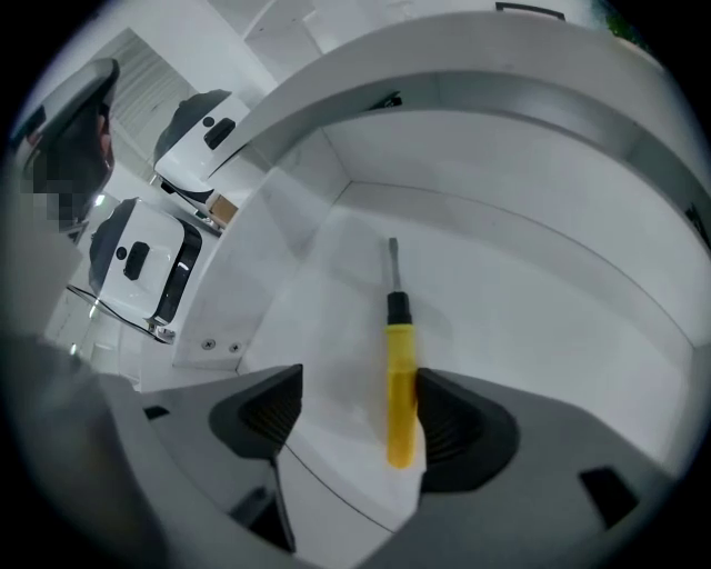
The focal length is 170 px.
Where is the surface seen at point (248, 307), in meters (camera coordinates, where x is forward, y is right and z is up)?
(0.159, -0.116, -0.024)

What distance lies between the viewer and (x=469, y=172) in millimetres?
105

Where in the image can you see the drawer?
(522, 300)

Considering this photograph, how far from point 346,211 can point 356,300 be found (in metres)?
0.104

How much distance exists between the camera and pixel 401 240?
0.464ft

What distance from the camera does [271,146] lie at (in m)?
0.121

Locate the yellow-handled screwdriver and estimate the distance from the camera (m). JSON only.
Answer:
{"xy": [400, 379], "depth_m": 0.101}

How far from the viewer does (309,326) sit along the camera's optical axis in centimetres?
15.0

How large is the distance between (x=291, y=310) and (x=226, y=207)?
0.560 m

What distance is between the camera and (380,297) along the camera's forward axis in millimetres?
133

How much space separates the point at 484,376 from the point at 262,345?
0.676ft

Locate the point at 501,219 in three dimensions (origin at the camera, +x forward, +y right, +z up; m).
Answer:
(0.111, 0.122, 0.056)

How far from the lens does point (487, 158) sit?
0.280 ft

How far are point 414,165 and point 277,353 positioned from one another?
0.742 feet

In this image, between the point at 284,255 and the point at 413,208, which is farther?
the point at 284,255

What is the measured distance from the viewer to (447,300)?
11.2cm

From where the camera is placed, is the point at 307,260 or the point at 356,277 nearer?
the point at 356,277

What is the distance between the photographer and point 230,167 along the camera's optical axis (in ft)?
0.503

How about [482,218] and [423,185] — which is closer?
[482,218]
